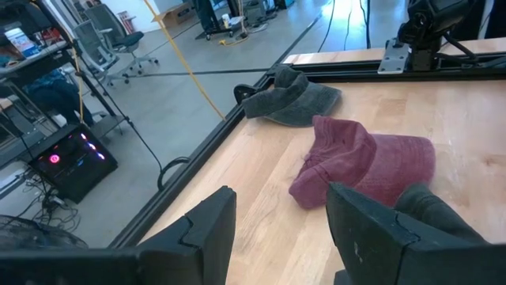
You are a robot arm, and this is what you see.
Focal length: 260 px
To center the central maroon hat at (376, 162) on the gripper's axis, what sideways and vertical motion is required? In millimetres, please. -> 159 millimetres right, 90 millimetres down
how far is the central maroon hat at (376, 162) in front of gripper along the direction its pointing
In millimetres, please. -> 232 millimetres
